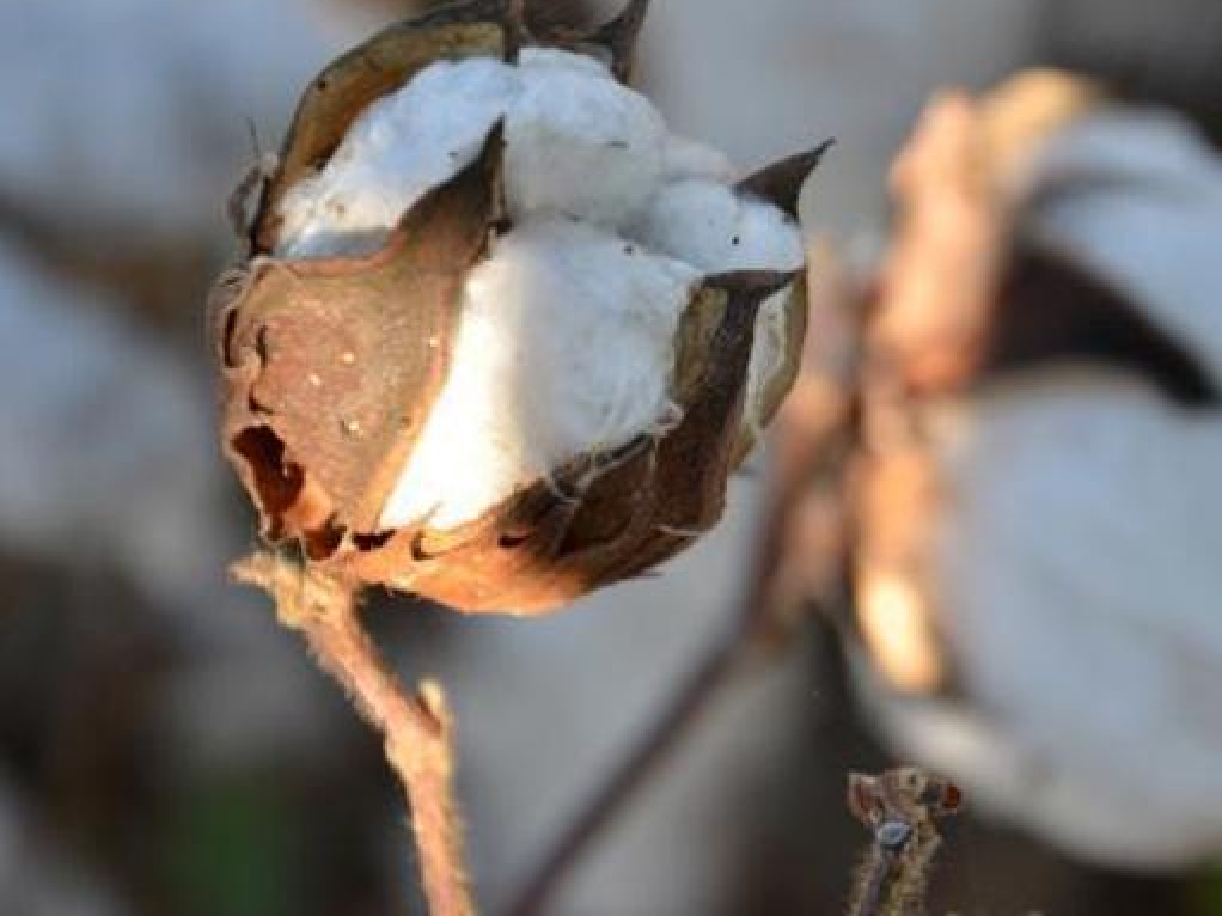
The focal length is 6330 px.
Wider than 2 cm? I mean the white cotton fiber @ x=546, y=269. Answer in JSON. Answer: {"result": true}
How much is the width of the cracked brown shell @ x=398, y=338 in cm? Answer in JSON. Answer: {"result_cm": 3.8}
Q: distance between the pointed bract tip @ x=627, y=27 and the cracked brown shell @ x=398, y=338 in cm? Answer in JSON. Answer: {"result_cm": 3.0}
